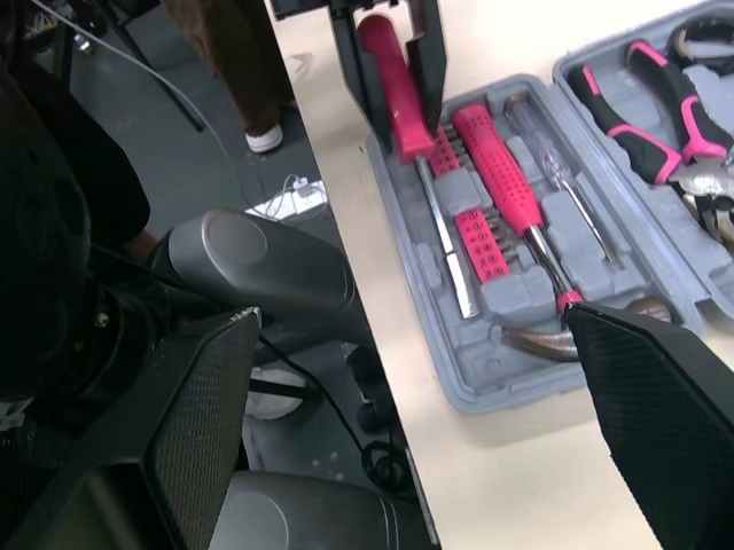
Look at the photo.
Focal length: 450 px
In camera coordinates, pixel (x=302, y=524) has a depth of 11.8 inches.
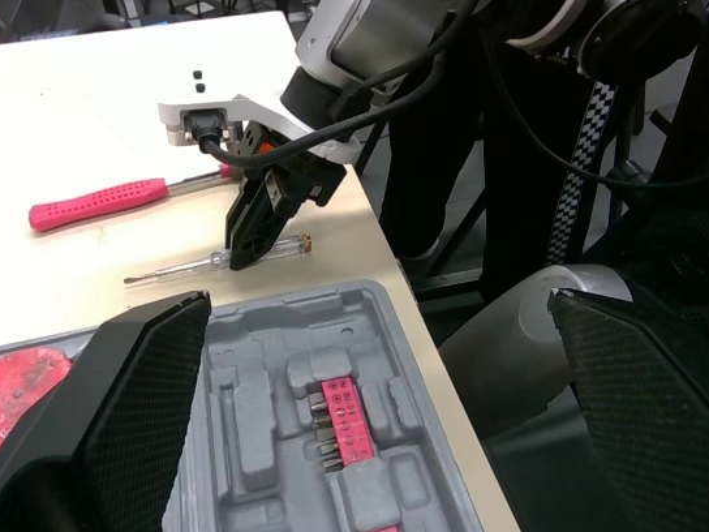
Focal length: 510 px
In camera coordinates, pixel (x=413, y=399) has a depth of 10.4 inches.
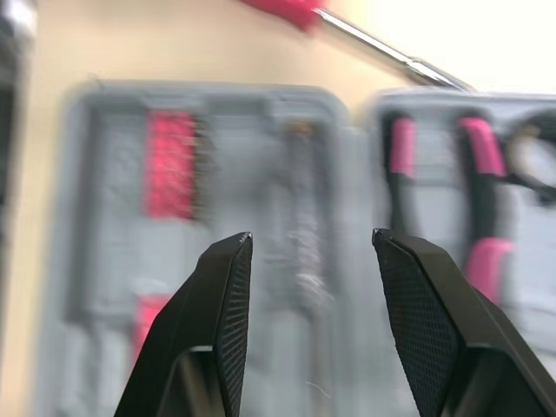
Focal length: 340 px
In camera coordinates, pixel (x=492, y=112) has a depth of 6.1 inches.
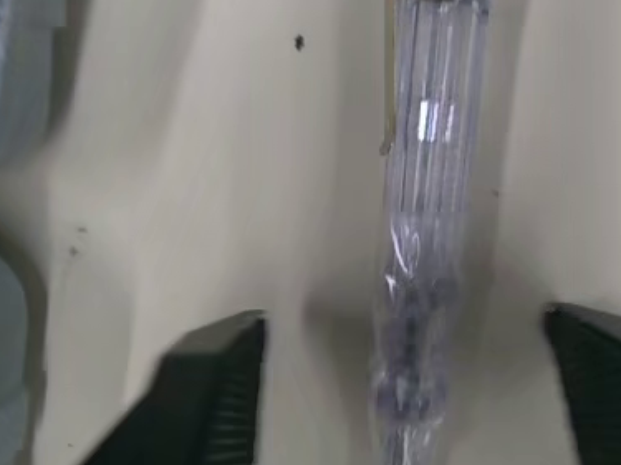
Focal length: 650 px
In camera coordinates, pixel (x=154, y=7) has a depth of 4.2 inches.
